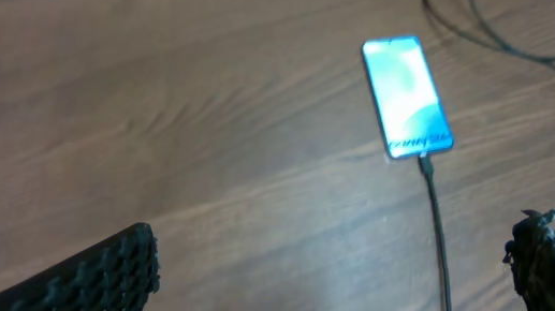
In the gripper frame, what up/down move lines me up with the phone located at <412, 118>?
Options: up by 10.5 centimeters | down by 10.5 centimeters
down by 10.5 centimeters
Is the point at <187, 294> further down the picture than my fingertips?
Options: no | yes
yes
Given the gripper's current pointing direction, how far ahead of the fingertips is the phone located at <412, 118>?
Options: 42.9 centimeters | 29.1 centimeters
29.1 centimeters
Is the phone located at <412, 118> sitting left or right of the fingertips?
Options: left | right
right
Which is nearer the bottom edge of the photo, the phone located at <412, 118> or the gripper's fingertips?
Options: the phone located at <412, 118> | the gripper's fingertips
the gripper's fingertips
